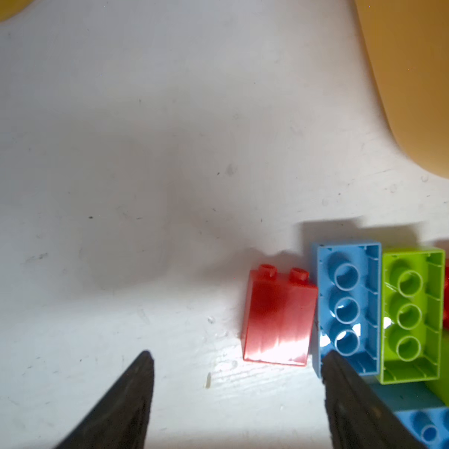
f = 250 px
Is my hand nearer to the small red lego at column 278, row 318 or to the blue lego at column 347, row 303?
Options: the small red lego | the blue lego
the small red lego
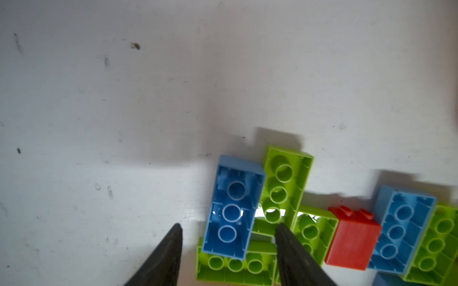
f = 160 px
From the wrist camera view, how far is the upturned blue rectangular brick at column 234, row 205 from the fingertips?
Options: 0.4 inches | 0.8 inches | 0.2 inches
0.8 inches
